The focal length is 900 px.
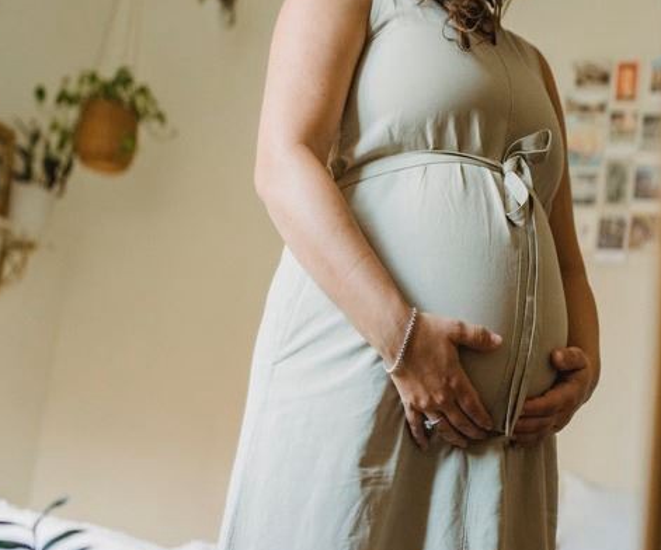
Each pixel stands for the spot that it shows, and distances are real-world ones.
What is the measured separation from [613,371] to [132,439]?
72cm

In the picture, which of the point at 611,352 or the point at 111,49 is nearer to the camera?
the point at 611,352

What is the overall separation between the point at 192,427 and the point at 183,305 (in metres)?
0.21

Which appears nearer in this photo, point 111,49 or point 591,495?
point 591,495

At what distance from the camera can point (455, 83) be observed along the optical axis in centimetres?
74

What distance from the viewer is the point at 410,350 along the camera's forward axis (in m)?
0.65

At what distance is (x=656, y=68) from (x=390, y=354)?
0.70m

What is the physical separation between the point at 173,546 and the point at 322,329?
0.64m

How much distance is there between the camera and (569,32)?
1.24 meters

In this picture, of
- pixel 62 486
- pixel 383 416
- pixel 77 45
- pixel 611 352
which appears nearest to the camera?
pixel 383 416

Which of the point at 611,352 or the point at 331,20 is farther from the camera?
the point at 611,352

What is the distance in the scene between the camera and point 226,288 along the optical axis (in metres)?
1.37

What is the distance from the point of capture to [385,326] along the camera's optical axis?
25.7 inches

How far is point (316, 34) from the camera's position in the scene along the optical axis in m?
0.74

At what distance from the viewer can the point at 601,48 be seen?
124 centimetres

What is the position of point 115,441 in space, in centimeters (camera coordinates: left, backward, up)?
(32, -134, -25)

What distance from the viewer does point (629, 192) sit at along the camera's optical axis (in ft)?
3.63

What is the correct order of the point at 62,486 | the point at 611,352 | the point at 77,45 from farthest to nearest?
the point at 77,45, the point at 62,486, the point at 611,352

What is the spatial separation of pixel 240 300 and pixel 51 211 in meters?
0.38

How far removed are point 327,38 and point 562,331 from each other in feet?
1.04

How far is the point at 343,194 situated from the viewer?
0.75 meters

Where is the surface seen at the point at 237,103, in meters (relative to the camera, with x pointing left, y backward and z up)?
(0.15, -1.42, 0.27)

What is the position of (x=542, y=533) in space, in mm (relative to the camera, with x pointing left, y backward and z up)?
(-179, -750, -219)
